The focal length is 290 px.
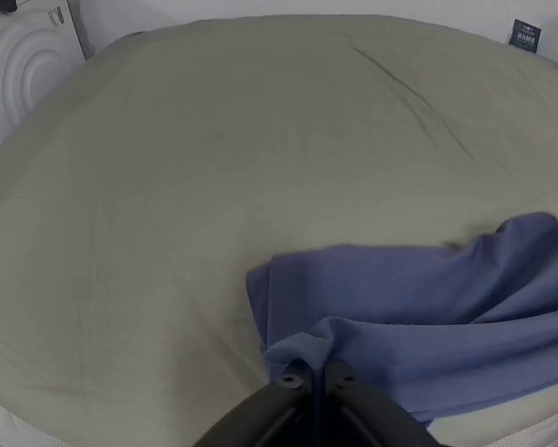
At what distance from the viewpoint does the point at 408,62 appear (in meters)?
0.451

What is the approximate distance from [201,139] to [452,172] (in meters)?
0.278

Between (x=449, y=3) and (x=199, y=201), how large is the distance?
1.234m

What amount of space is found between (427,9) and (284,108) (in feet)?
3.305

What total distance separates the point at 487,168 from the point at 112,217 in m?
0.401

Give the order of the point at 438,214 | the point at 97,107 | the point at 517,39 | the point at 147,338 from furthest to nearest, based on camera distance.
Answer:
the point at 517,39 > the point at 97,107 > the point at 438,214 > the point at 147,338

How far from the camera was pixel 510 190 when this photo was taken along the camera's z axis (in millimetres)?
237

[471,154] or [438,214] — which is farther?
[471,154]

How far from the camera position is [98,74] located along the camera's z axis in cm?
56.5

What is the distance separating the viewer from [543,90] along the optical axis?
1.417ft

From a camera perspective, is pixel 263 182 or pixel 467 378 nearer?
pixel 467 378

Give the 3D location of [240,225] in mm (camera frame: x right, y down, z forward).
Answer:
(-32, 1, 236)

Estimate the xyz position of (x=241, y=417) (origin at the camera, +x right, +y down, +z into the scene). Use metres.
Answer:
(-0.012, 0.053, 0.068)

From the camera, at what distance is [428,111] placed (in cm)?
33.2

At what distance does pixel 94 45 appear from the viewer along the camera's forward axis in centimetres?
95.4

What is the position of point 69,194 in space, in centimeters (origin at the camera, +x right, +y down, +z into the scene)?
(-25.3, -3.7, 28.7)

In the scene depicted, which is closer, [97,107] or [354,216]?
[354,216]

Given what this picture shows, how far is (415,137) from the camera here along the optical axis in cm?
29.6

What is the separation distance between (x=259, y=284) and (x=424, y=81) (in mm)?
427

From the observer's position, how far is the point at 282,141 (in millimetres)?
300

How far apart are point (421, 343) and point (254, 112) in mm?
316

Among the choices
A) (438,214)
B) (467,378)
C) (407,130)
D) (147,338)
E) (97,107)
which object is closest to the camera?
(467,378)

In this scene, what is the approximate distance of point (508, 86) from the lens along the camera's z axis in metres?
0.419
